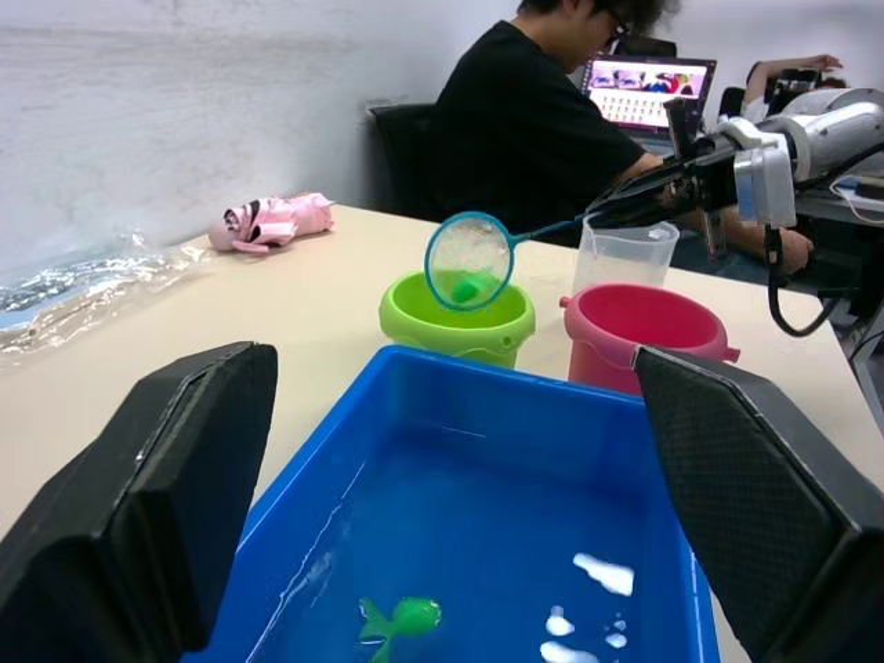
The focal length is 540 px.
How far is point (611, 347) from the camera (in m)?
0.382
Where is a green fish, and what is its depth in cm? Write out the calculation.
Location: (416, 615)
Opposite edges: (362, 630), (431, 630)
Size in the image = 431 - 362 = 69 px
Physical size ≈ 3.4 cm
Depth = focal length × physical size / size in the image = 540 × 3.4 / 69 = 26.6 cm
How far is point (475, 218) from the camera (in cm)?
41.3
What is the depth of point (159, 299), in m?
0.643
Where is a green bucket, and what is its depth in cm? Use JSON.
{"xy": [489, 334], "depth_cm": 40.3}
